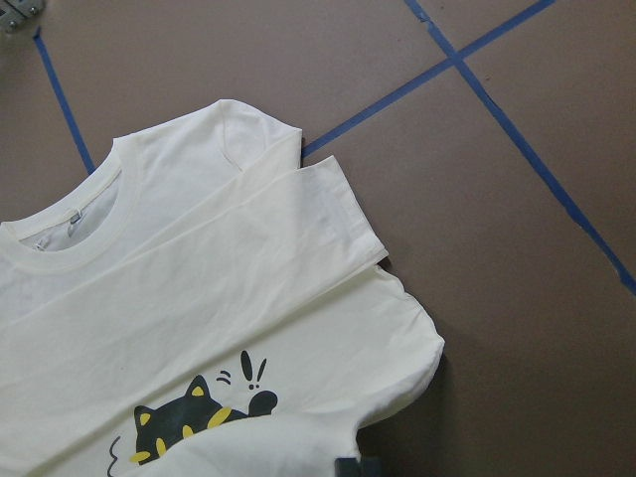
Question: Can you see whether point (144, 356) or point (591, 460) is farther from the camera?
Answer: Point (144, 356).

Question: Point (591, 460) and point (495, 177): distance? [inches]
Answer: 9.6 inches.

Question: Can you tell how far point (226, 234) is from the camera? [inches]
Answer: 18.3 inches.

